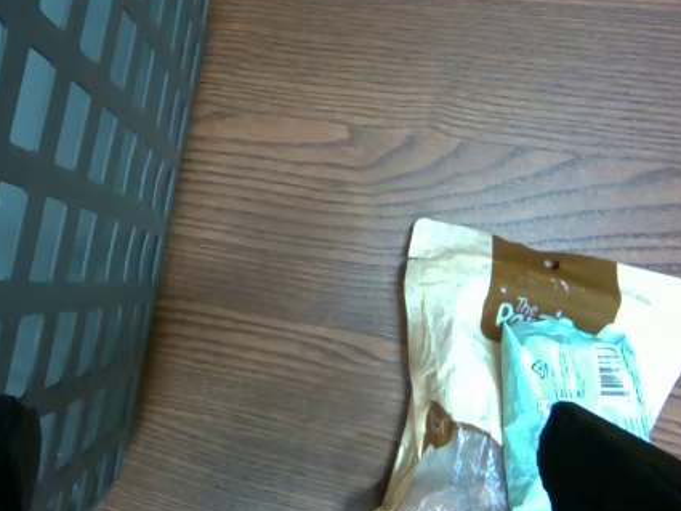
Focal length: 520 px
TCP lateral offset to the tan snack bag @ [486, 282]:
4.3 inches to the right
TCP to the tan snack bag @ [486, 282] along tool axis:
6.5 inches
